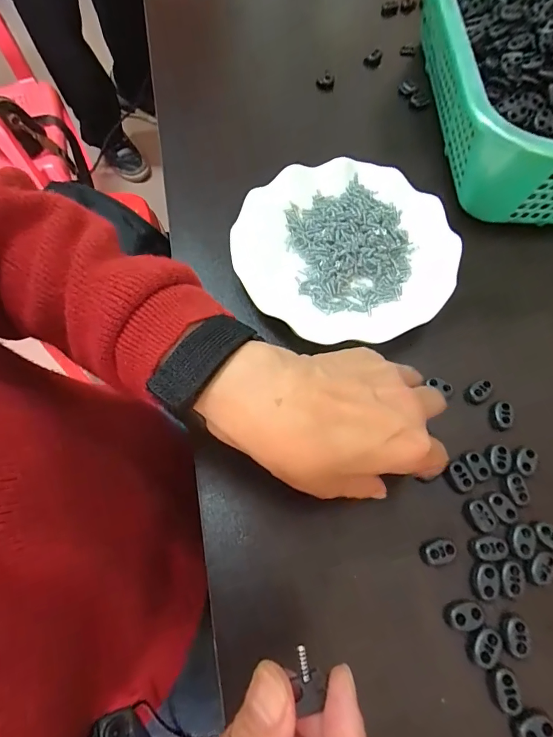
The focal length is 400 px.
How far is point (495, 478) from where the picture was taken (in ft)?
0.90

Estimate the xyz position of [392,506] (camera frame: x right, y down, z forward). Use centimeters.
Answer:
(7.8, 9.3, 26.8)

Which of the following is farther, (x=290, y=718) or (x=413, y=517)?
(x=413, y=517)

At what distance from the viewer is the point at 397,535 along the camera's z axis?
261 mm

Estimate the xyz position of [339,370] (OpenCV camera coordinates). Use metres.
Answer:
(0.031, 0.001, 0.195)

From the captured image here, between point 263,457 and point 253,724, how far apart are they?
3.65 inches

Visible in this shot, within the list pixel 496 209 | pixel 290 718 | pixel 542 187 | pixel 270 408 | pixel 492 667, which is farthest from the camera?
pixel 496 209

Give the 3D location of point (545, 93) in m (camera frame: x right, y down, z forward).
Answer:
(0.250, -0.256, 0.372)

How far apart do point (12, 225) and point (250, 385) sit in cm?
15.0

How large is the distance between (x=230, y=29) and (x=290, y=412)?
2.484 feet

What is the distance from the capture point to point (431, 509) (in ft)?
0.88

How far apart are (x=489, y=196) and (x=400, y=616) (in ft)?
1.09

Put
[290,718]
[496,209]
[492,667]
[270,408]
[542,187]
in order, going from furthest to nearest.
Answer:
1. [496,209]
2. [542,187]
3. [492,667]
4. [270,408]
5. [290,718]

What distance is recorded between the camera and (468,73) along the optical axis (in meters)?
0.28

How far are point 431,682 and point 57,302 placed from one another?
0.958 ft

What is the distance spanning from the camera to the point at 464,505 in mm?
269

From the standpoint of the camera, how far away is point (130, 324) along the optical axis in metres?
0.18

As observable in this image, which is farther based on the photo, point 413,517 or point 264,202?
point 264,202

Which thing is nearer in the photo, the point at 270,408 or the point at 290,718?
the point at 290,718

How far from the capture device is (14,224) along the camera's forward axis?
205 millimetres

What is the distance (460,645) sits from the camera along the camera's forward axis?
238mm

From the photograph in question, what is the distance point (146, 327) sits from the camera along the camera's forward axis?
0.605 ft

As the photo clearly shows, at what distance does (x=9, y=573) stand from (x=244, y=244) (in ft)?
0.86
